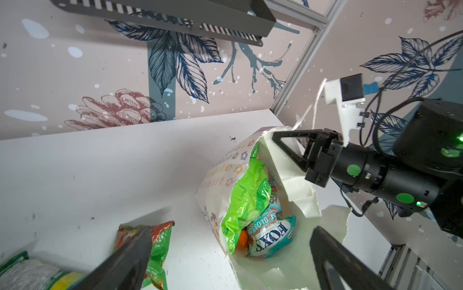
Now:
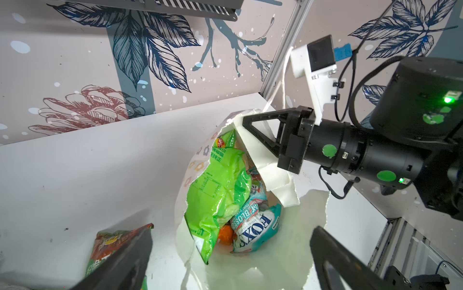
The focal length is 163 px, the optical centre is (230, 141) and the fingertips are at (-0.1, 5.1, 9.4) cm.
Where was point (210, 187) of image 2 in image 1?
[236, 191]
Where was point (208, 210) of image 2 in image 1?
[234, 212]
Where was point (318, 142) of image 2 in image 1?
[343, 161]
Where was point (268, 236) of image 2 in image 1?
[283, 244]
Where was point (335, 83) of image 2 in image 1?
[362, 113]
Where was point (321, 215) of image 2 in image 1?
[342, 227]
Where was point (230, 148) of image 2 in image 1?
[254, 159]
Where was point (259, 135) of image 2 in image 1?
[287, 150]
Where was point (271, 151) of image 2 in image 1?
[298, 165]
